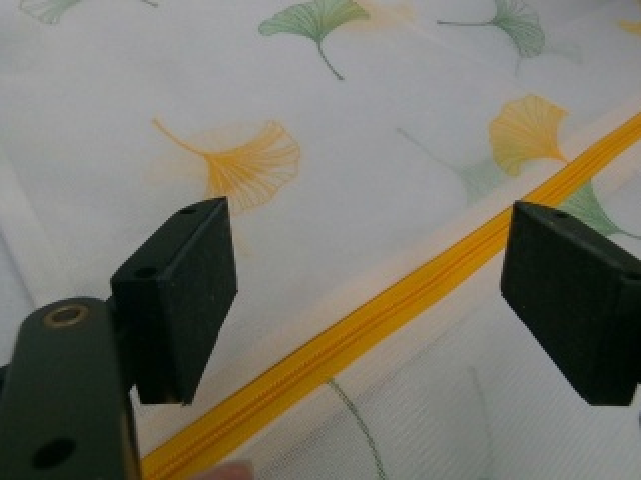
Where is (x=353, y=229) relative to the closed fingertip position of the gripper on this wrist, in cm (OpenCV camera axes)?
(0.2, 0.1, 4.5)

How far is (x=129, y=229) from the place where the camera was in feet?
0.475

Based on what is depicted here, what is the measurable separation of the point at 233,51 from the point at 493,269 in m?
0.149

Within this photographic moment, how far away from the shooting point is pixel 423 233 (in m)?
0.153

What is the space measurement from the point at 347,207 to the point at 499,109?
3.68 inches

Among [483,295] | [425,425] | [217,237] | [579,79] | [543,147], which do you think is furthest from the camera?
[579,79]

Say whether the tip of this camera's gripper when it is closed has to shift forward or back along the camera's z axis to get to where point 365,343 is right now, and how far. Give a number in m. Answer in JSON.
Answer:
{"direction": "forward", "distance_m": 0.022}

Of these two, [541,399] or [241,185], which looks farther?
[241,185]

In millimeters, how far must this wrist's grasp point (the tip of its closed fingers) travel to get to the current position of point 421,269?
48

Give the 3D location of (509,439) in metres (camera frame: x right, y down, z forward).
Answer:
(0.053, 0.056, 0.118)

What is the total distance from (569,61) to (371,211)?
15.1 centimetres

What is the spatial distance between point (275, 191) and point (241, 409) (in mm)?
75

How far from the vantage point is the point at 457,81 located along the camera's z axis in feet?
0.664

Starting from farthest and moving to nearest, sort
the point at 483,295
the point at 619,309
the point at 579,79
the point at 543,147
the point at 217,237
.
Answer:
the point at 579,79
the point at 543,147
the point at 483,295
the point at 217,237
the point at 619,309

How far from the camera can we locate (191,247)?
80 millimetres

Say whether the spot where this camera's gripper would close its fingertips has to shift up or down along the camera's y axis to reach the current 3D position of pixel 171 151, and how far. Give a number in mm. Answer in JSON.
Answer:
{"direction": "up", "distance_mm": 29}

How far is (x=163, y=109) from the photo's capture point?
177 millimetres

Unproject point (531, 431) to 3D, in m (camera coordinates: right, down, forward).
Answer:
(0.060, 0.054, 0.120)

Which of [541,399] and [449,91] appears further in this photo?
[449,91]

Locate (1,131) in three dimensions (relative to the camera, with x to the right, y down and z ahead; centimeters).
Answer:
(-11.7, -4.0, 16.4)

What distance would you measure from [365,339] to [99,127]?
0.420 ft

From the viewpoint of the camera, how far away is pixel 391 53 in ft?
0.690

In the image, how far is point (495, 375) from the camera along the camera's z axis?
0.420ft

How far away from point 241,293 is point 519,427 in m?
0.090

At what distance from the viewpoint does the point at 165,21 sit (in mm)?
210

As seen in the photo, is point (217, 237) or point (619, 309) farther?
point (217, 237)

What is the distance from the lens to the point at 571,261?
8.0cm
